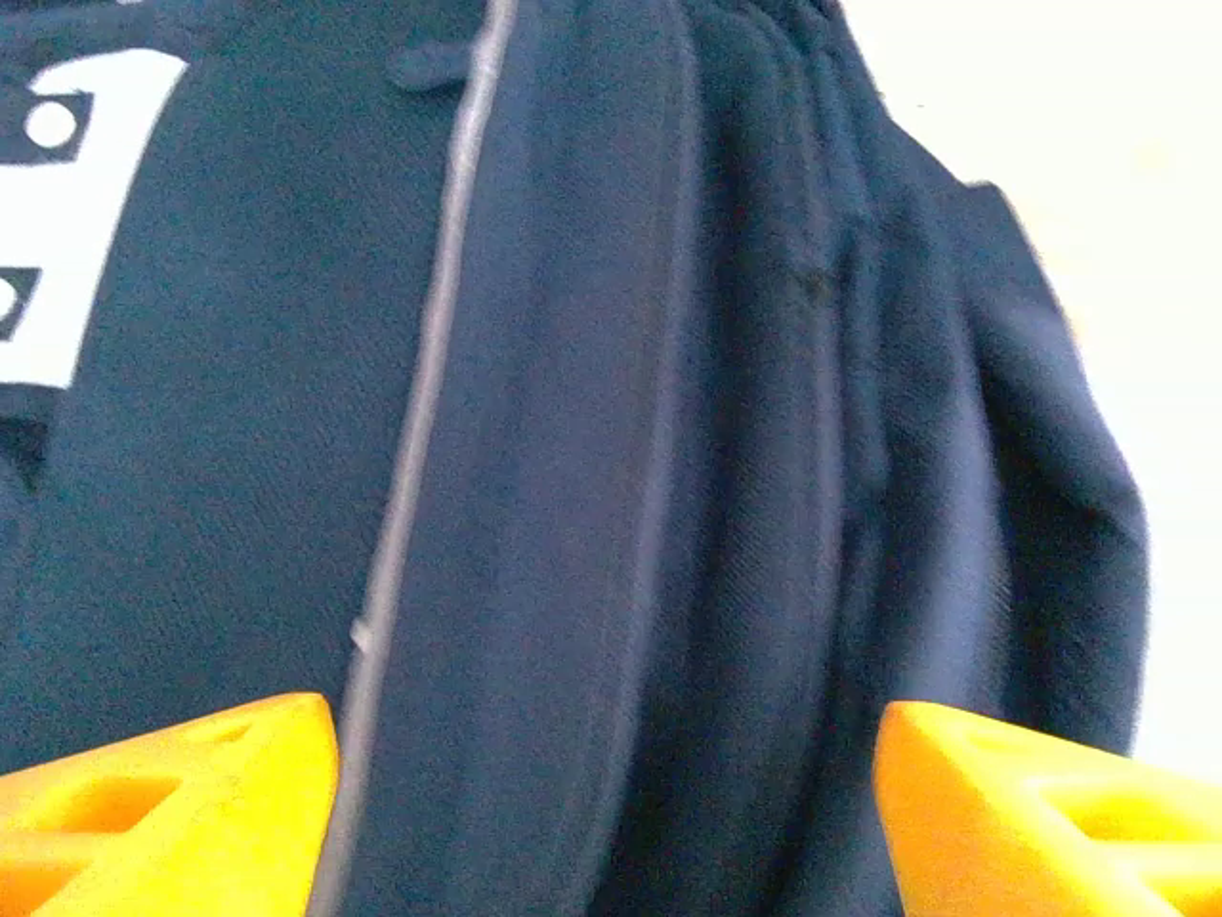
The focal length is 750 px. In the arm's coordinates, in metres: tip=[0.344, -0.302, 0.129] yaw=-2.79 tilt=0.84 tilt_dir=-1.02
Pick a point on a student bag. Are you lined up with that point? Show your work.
Student bag: at (573, 478)
Going straight down, the gripper lands at: (641, 742)
Offset right in the picture ≈ -0.012 m
Offset up in the picture ≈ 0.044 m
Picture right, in the arm's axes = (cos(yaw), sin(yaw)) = (cos(-2.79), sin(-2.79)) = (-0.939, -0.344)
Picture up, in the arm's axes = (-sin(yaw), cos(yaw)) = (0.344, -0.939)
Move = offset right × picture right + offset up × picture up = -0.012 × (-0.939, -0.344) + 0.044 × (0.344, -0.939) = (0.026, -0.037) m
Goal = tip + move = (0.344, -0.302) + (0.026, -0.037) = (0.370, -0.339) m
Distance to move = √(0.026² + (-0.037)²) = 0.045 m
Lined up (within 0.02 m)? 0.045 ≥ 0.02, so no
